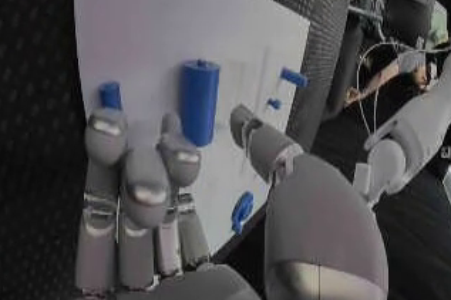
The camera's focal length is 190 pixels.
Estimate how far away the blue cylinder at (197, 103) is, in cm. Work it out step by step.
Actual span ≈ 3.3 cm
Edge pixels: (177, 102), (216, 104)
Span in the image = sqrt((216 - 177)^2 + (104 - 102)^2) = 39 px
Depth = focal length * actual span / span in the image = 190 * 3.3 / 39 = 16.1 cm
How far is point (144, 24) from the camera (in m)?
0.12
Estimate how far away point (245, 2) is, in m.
0.18
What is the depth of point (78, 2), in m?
0.08
